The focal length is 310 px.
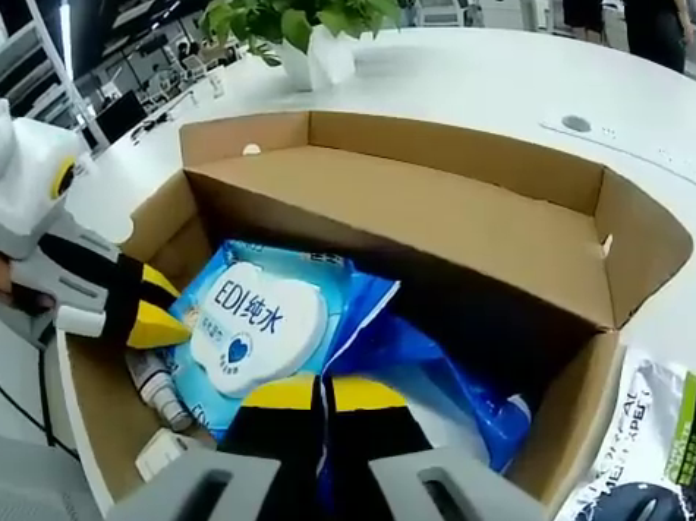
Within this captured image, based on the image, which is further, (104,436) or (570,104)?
(570,104)

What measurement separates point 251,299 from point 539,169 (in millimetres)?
217

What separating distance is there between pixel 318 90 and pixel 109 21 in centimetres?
628.2

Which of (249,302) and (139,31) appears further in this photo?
(139,31)

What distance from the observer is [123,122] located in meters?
1.849

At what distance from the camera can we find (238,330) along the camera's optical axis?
0.524 feet

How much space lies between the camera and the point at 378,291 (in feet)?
0.416

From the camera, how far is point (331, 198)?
0.158 meters

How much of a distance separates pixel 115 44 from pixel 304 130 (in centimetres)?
695.1

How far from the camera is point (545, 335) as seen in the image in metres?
0.089

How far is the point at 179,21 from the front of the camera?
4141mm

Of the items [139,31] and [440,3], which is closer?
[440,3]

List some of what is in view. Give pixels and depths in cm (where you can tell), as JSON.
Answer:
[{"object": "small bottle", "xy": [157, 390], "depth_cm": 16.3}, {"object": "green-and-black plastic bag", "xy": [654, 460]}, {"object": "brown cardboard shoe box", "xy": [440, 211], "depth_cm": 14.9}]

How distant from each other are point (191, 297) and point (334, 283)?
0.123 m

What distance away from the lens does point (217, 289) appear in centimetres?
19.4

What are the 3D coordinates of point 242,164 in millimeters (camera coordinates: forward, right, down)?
(231, -85, -78)

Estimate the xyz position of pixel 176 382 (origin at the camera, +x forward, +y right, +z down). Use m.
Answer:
(0.162, -0.106, 0.080)

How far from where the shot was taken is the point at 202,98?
88.8 cm
